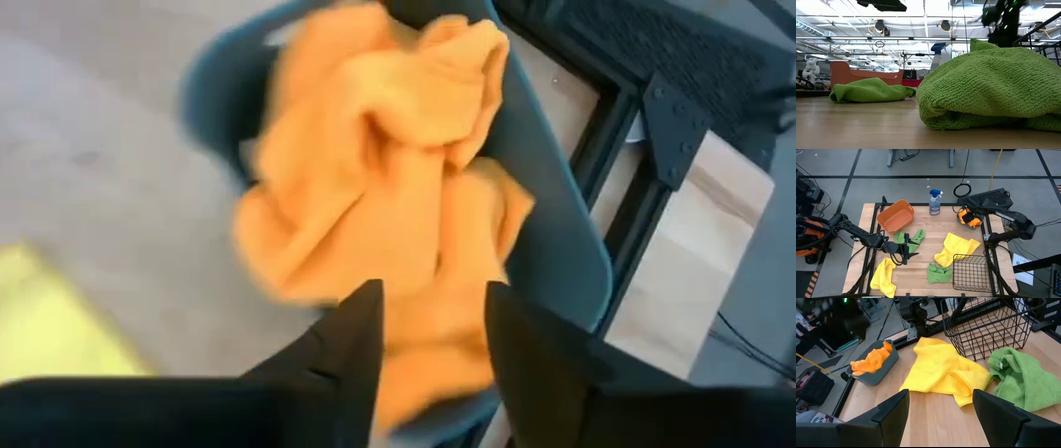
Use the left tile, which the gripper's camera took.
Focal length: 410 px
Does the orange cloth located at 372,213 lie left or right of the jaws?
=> left
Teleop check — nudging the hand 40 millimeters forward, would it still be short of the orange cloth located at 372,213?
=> yes
